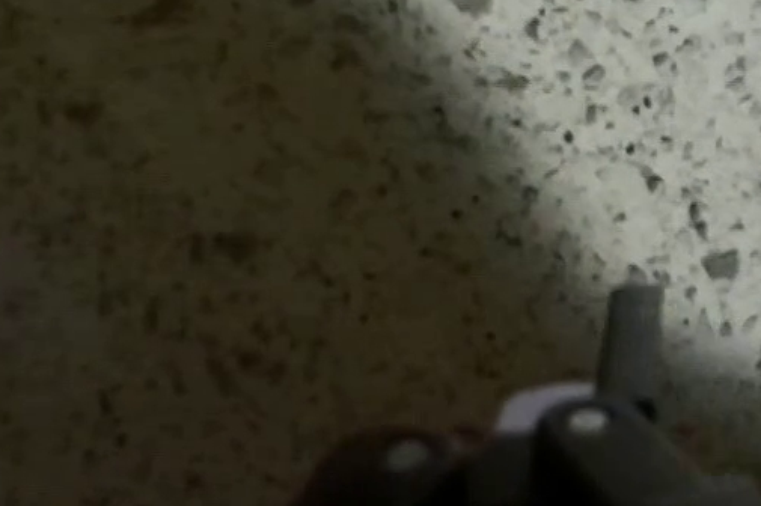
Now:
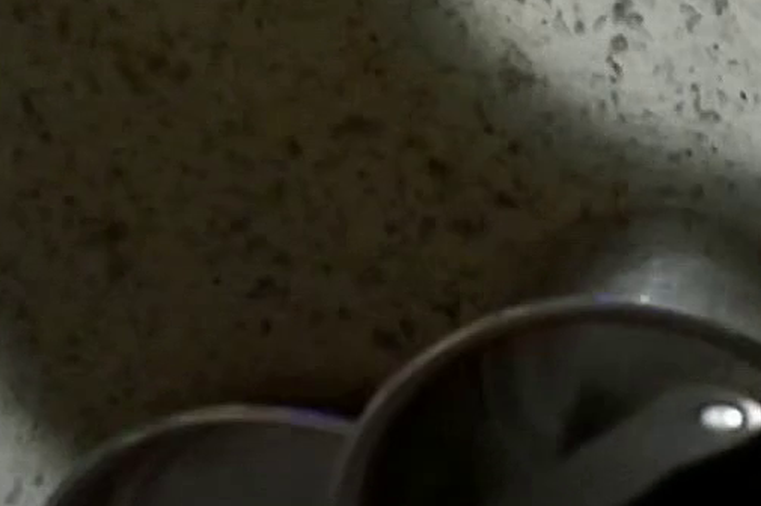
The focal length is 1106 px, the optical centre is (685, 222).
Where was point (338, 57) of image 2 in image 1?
[448, 356]
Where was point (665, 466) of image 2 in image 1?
on the gripper
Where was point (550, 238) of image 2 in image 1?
out of view
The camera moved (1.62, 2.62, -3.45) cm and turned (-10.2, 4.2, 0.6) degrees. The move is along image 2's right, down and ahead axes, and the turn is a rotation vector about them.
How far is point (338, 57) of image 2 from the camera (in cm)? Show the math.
Match in image 1: (448, 356)
Lens distortion: small
Corrected for the turn = (448, 356) rotated by (10.2, -4.2, -0.6) degrees = (364, 162)
Disparity in y = 162 - 57 = 105 px
Pixels from centre = 162 - 222 = -60 px
Depth = (focal length * move down - pixels from centre * move ahead) / disparity = (1106 * 2.62 - (-60) * (-3.45)) / 105 = (2897.72 - 207) / 105 = 2690.72 / 105 = 25.6 cm
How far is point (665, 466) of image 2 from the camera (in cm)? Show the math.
Match in image 1: it moves with the camera, so can't triangulate
Estimated depth ~ 11.1 cm
